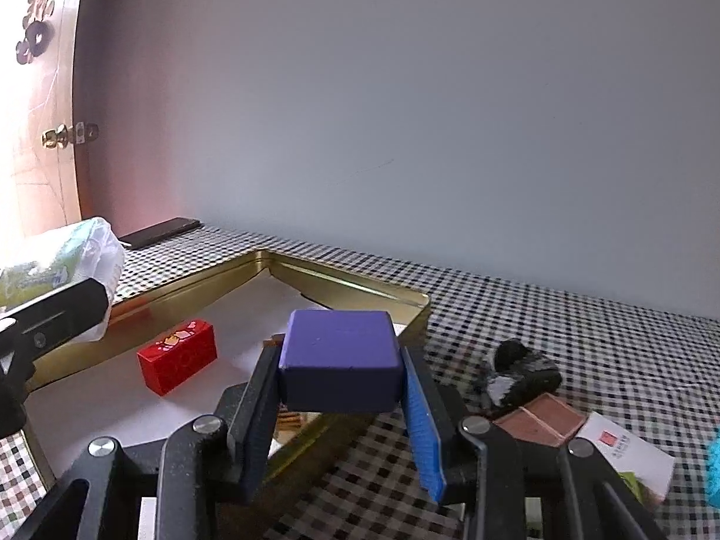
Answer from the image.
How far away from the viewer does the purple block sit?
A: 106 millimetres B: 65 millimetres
A
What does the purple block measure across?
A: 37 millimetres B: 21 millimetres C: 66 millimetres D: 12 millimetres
A
